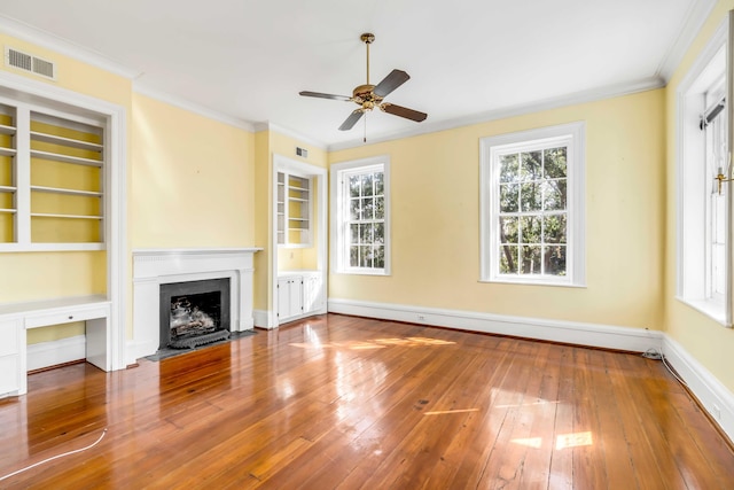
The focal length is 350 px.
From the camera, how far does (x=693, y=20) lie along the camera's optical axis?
2.72 meters

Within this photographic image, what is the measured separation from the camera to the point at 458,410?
2.63 metres

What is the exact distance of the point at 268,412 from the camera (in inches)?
102

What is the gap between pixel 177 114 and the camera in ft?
13.9

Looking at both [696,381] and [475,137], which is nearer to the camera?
[696,381]

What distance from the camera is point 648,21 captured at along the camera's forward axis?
280 cm

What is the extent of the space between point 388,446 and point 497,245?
3.35 metres

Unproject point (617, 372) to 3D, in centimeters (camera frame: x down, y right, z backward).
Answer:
(122, 239, -335)

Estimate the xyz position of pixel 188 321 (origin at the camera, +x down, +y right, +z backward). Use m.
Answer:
(1.01, -2.35, -4.61)

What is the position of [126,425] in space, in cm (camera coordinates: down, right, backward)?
(124, -165, -241)

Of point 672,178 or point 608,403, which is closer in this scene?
point 608,403

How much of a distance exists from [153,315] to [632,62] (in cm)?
567

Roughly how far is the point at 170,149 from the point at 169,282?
5.23ft

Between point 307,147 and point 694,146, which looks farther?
point 307,147

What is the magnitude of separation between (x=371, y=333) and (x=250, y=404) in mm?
2337

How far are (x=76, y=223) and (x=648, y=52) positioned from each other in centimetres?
579

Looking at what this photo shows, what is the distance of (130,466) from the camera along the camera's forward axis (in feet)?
6.47

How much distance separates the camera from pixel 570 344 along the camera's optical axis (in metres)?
4.20

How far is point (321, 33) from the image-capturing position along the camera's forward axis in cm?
292

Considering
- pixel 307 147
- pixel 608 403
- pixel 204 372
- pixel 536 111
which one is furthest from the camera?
pixel 307 147

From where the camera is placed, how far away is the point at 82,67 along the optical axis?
3.23 m

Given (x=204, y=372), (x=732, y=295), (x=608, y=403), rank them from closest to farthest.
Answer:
(x=732, y=295)
(x=608, y=403)
(x=204, y=372)

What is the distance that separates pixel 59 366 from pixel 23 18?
3.07 m
